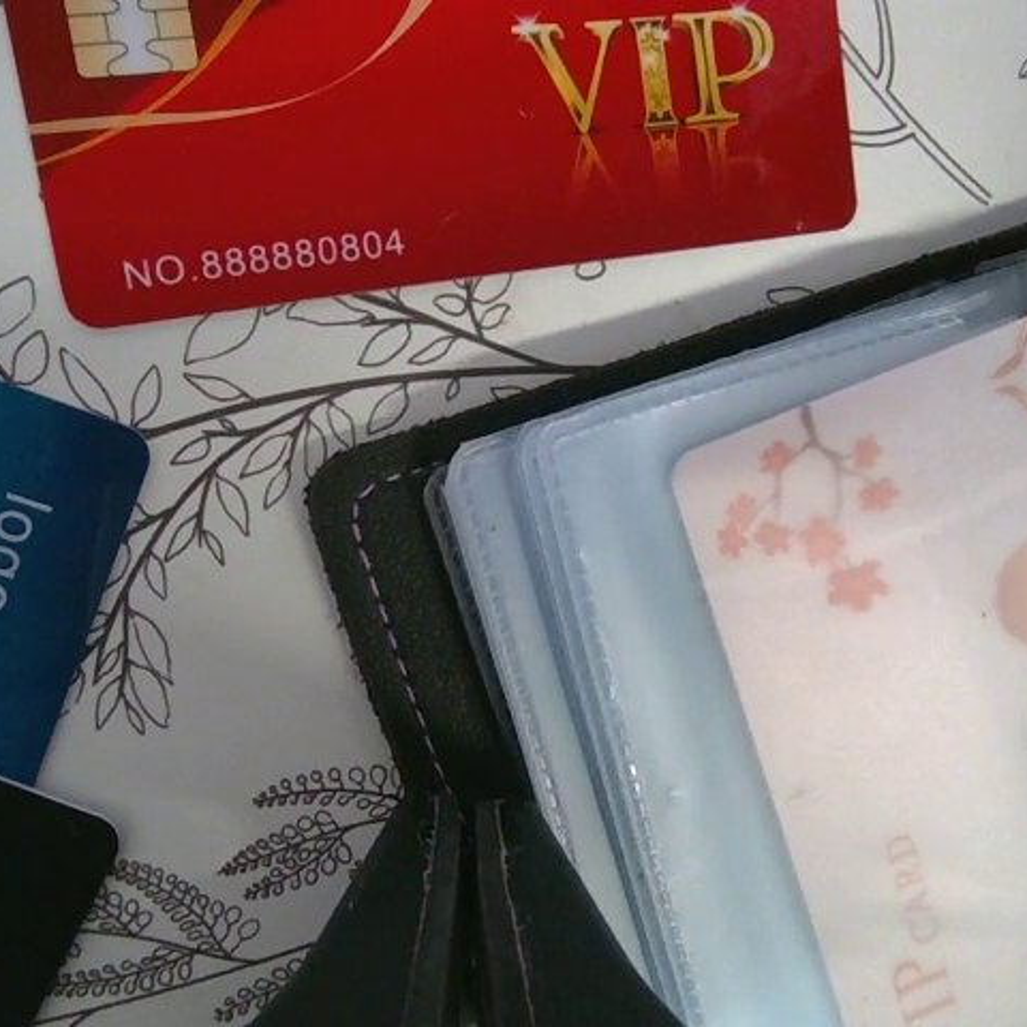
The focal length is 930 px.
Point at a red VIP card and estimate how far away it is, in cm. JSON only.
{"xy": [300, 148], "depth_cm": 8.9}
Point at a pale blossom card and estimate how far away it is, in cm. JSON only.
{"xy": [944, 523], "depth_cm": 9.9}
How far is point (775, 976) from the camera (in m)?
0.10
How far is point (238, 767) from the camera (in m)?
0.09
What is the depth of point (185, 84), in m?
0.09
